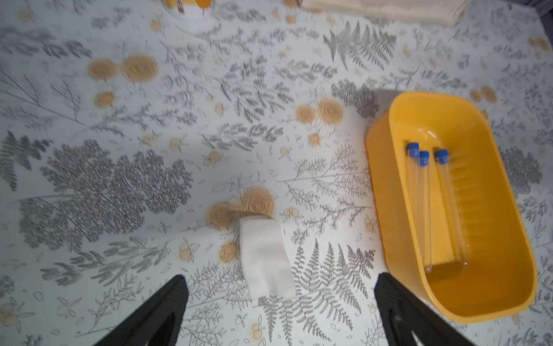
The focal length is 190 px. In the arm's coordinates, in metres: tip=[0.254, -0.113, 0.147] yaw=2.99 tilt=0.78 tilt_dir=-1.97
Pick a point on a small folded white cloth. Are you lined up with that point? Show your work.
Small folded white cloth: pixel (265, 257)
Going straight down, the gripper lands at: (252, 254)
Offset right in the image ≈ 0.015 m
Offset up in the image ≈ -0.004 m
Image right, in the arm's axes = (cos(yaw), sin(yaw)) = (cos(2.99), sin(2.99)) = (-0.989, 0.151)
Image up, in the arm's axes = (-sin(yaw), cos(yaw)) = (-0.151, -0.989)
Move = offset right × image right + offset up × image up = 0.015 × (-0.989, 0.151) + (-0.004) × (-0.151, -0.989) = (-0.014, 0.006) m
New position = tip + move = (0.254, -0.113) + (-0.014, 0.006) = (0.240, -0.107) m
Length of the move = √((-0.014)² + 0.006²) = 0.015 m
Lined up (within 0.02 m)? 0.015 < 0.02, so yes
